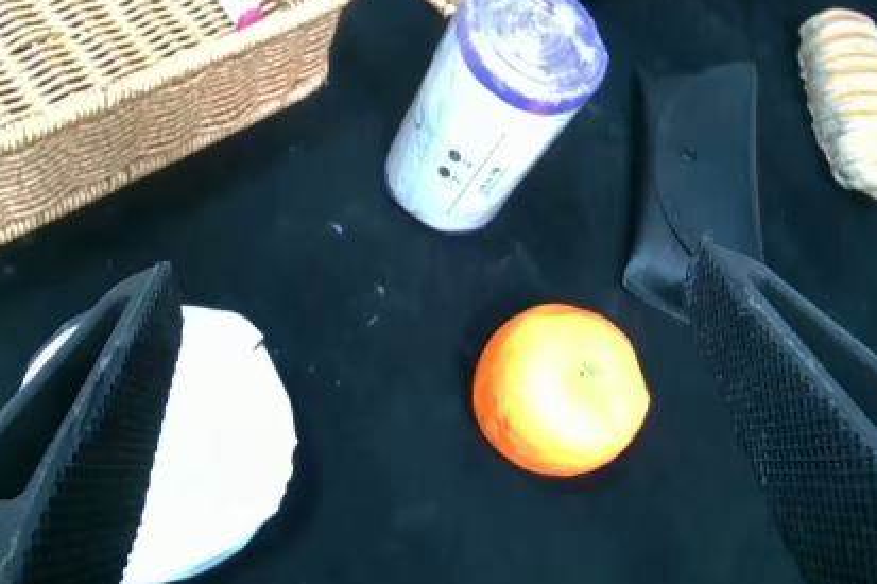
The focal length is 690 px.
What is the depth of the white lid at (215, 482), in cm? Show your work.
Physical size ≈ 9.4 cm
Opposite edges: (195, 575), (251, 324)
Apparent size = √((251 − 195)² + (575 − 324)²) = 257 px
Distance = focal length × physical size ÷ apparent size = 690 × 9.4 ÷ 257 = 25.2 cm
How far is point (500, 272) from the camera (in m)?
0.352
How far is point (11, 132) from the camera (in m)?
0.244
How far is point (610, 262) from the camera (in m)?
0.374
